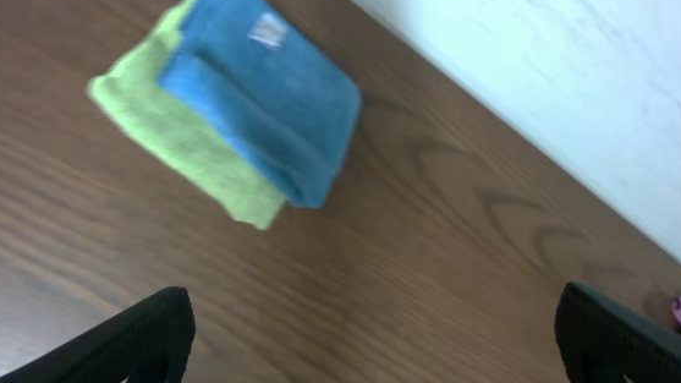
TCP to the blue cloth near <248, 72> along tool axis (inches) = 8.6
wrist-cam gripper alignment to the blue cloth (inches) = left 3.4, then up 0.2
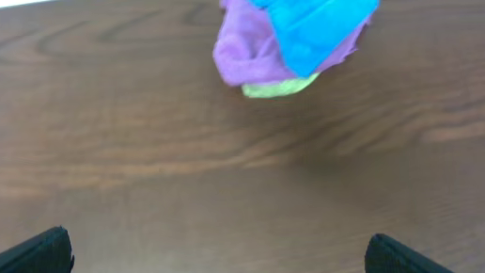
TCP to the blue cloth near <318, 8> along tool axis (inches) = 12.1
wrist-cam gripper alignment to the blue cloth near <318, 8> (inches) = right 4.5, then up 2.7
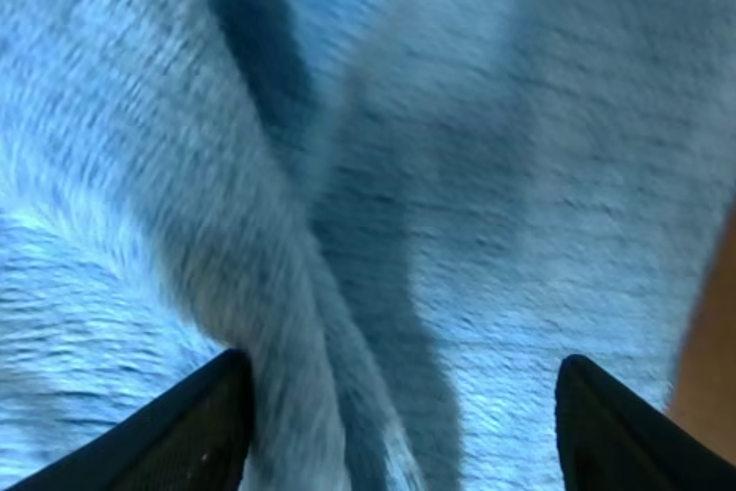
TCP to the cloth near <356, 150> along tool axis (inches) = 2.0
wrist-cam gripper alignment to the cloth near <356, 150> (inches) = left 0.5, then up 1.2
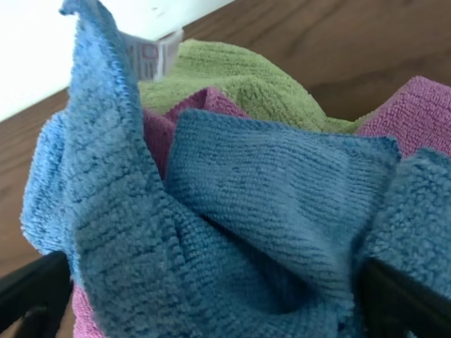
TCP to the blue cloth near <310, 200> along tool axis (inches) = 0.3
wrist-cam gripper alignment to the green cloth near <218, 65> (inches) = right 0.1, then up 2.0
